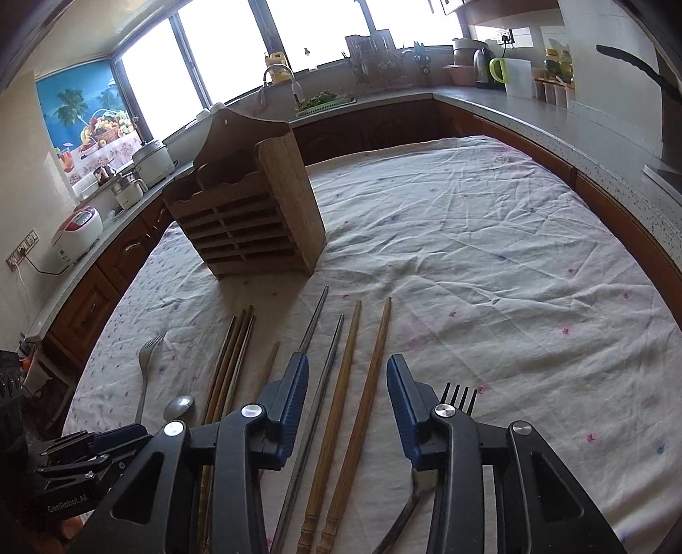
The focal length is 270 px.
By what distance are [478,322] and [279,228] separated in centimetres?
18.8

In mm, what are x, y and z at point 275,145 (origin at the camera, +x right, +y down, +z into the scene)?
(-57, -115, 208)

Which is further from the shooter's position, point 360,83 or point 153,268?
point 360,83

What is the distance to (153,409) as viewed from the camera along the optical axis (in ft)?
0.63

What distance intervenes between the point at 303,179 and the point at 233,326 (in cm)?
16.2

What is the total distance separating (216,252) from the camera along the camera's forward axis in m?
0.29

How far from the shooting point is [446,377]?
0.508ft

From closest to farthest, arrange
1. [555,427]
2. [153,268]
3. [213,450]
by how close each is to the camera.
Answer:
1. [213,450]
2. [555,427]
3. [153,268]

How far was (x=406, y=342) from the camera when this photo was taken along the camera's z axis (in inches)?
7.23

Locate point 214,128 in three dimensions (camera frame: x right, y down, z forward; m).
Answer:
(-0.141, -0.168, 0.242)

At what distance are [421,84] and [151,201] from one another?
1.61m

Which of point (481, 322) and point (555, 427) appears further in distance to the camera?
point (481, 322)

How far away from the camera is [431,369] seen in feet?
0.53

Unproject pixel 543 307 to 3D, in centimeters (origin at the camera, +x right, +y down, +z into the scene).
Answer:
(15.6, 2.1, 16.3)

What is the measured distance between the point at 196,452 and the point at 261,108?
189.7 cm

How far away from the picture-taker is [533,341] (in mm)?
148

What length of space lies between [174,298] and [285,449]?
1.089ft

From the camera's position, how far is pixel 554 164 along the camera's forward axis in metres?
0.32

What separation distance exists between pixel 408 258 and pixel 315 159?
1132 millimetres

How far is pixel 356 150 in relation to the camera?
1.17 metres

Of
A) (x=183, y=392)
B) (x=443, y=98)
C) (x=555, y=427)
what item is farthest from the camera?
(x=443, y=98)

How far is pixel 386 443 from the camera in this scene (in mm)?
135

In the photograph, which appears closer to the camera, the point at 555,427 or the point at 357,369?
the point at 555,427
